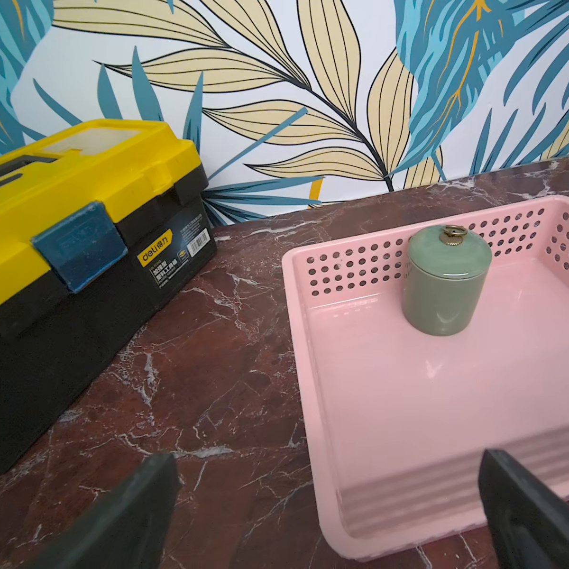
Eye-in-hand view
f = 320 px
Determine if the yellow-and-black toolbox @ (29, 257) sits right or left of the yellow-green canister in the picture.
Left.
Would a 10 cm gap between the fingers be too small for the yellow-green canister? Return a boolean.
False
